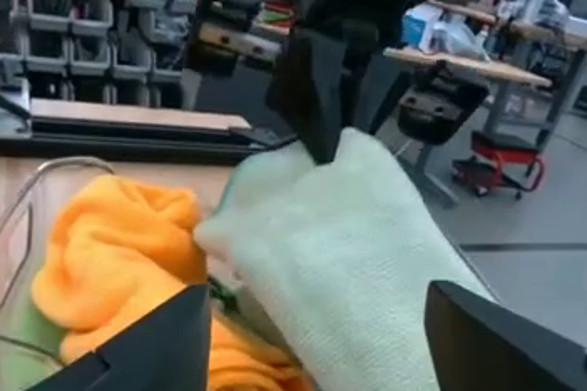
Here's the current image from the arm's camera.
The distance between the lens and the cloth located at (323, 233) is 262 millimeters.
The cloth located at (323, 233) is positioned to the gripper's right.
